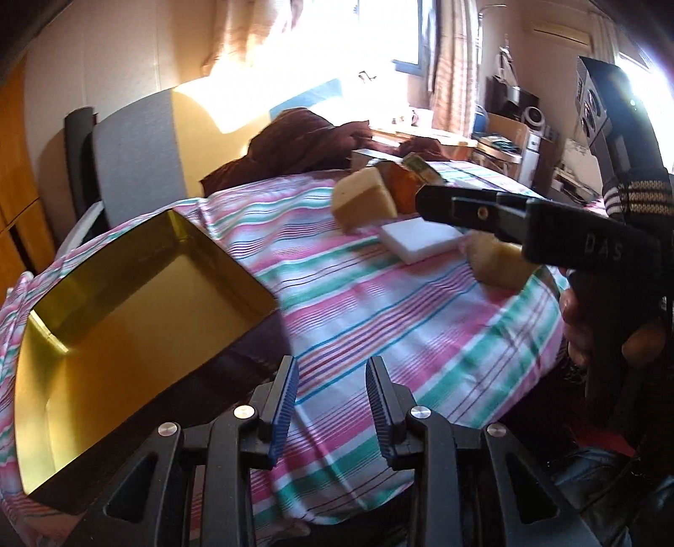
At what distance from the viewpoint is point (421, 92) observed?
4.043 ft

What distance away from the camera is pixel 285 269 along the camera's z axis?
24.6 cm

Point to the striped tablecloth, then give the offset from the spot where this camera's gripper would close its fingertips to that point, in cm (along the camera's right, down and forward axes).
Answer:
[379,320], offset (3.9, -1.4, 7.3)

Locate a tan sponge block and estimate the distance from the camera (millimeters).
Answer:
(365,202), 284 millimeters

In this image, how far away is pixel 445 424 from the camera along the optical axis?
68 mm

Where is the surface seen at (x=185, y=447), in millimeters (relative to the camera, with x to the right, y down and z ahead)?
(-46, 48, 61)

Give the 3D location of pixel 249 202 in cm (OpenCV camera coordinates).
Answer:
(-13.1, -14.7, 38.2)

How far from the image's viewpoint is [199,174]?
79.4 cm

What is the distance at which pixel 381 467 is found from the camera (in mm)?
126

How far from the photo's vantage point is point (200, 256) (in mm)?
271

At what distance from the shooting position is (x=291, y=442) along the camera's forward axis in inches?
5.33

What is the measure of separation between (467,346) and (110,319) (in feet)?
1.135

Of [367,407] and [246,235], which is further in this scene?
[246,235]

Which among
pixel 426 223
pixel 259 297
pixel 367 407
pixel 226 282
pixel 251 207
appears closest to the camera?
pixel 367 407

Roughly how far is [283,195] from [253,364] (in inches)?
13.30

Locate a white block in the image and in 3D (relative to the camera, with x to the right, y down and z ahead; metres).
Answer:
(421, 240), at (0.098, -0.058, 0.264)

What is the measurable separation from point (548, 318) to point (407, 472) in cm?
21.9

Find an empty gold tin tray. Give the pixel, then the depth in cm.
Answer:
(127, 316), 20.8 cm

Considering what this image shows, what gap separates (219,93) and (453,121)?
1420 mm

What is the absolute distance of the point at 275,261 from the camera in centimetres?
25.4

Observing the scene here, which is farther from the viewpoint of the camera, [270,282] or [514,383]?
[270,282]
